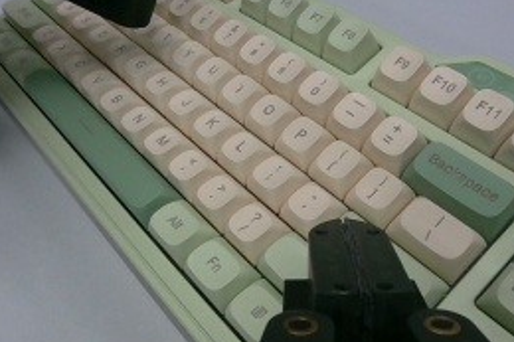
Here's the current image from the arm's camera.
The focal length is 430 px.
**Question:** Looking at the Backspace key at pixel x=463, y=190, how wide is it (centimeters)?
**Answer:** 1.8 cm or so.

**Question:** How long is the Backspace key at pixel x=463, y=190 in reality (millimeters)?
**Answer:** Around 36 mm long.

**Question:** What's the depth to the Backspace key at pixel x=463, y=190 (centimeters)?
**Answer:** 13.6 cm or so.

